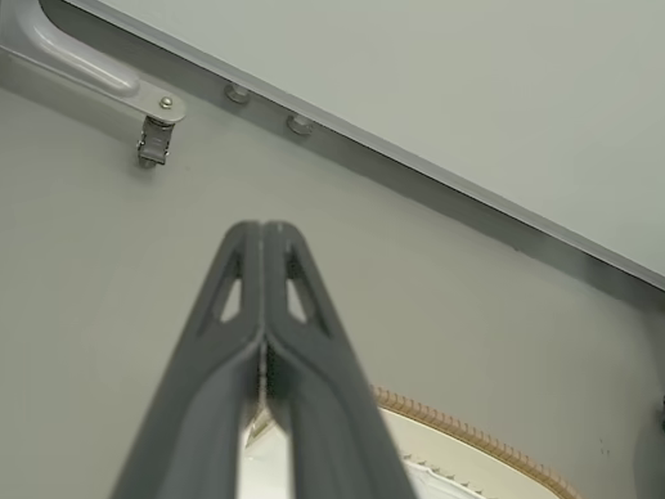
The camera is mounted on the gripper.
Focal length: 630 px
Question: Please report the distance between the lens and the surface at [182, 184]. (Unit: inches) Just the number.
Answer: 27.5

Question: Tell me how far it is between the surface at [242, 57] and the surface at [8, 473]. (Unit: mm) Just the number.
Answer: 504

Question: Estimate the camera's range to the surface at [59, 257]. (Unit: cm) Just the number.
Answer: 57.2

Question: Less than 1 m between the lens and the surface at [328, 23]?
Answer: Yep

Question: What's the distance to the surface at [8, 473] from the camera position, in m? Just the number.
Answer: 0.451

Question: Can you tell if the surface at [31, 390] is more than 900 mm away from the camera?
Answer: Nope

